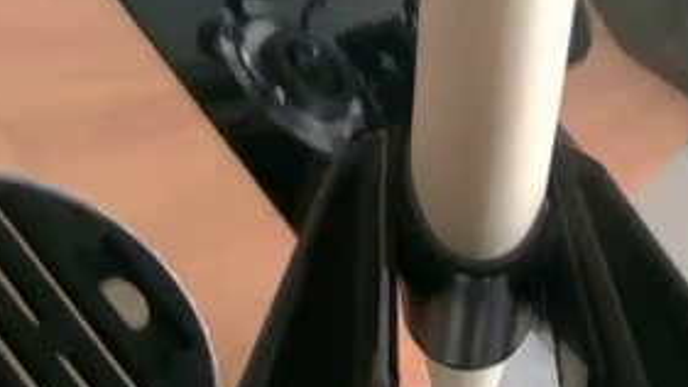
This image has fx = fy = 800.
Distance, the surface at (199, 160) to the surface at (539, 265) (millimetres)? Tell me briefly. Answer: About 555 millimetres, straight-line.
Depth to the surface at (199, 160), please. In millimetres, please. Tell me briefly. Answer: Depth: 640 millimetres.
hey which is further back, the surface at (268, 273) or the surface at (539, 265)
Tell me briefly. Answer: Farther: the surface at (268, 273)
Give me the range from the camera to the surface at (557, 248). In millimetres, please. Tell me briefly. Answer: Roughly 101 millimetres.
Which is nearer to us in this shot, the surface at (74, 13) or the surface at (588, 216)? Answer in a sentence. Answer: The surface at (588, 216) is nearer.
